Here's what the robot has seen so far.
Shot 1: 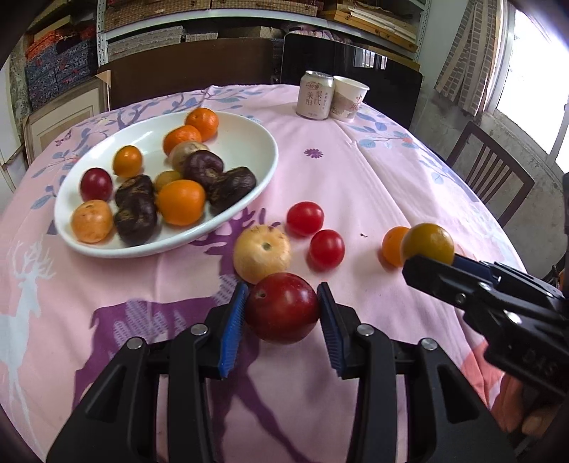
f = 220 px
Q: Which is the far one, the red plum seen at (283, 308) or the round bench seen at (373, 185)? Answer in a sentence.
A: It would be the round bench.
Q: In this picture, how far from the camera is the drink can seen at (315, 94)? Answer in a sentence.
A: It's 0.331 m away.
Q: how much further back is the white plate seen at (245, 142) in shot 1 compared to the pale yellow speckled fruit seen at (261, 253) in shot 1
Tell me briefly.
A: Around 0.109 m, I think.
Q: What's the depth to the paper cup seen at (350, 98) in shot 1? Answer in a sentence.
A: The depth is 0.339 m.
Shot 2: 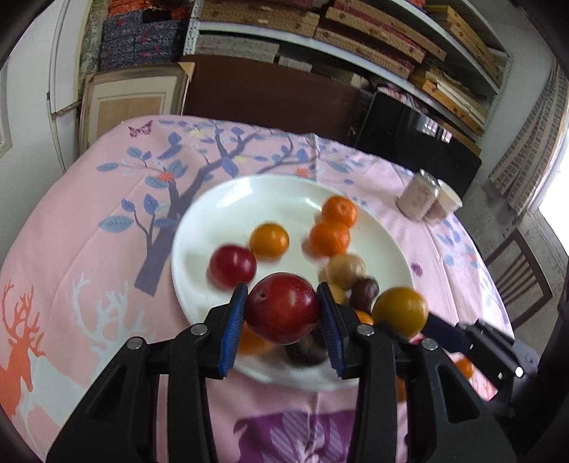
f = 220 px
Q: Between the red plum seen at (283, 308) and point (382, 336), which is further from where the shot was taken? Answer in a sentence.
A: The red plum seen at (283, 308) is more distant.
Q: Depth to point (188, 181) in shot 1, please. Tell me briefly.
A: 0.156 m.
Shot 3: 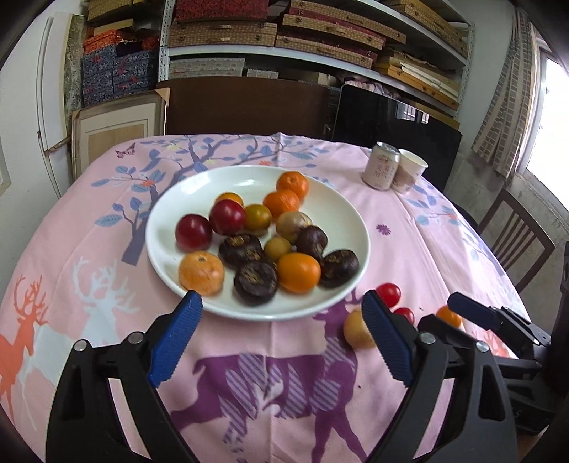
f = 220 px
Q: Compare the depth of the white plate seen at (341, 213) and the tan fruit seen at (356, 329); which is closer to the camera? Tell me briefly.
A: Going with the tan fruit.
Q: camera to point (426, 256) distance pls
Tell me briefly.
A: 0.286 m.
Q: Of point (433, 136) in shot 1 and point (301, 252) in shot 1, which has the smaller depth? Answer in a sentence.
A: Point (301, 252) in shot 1 is closer.
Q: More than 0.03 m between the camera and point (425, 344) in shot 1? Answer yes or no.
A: Yes
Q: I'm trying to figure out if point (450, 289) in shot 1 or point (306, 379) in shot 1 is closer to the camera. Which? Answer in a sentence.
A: Point (450, 289) in shot 1 is closest.
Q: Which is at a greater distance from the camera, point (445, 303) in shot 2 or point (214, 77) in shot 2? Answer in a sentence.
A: Point (214, 77) in shot 2 is further away.
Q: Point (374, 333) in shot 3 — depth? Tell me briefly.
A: Somewhere near 0.093 m.
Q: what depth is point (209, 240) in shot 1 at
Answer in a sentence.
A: That's 0.170 m.
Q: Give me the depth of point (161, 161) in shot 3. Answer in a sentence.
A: That's 0.369 m.
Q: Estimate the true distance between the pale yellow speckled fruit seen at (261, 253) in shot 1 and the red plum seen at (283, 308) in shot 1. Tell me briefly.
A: Somewhere around 0.046 m.
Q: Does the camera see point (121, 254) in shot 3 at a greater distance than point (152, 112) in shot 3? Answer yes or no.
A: No
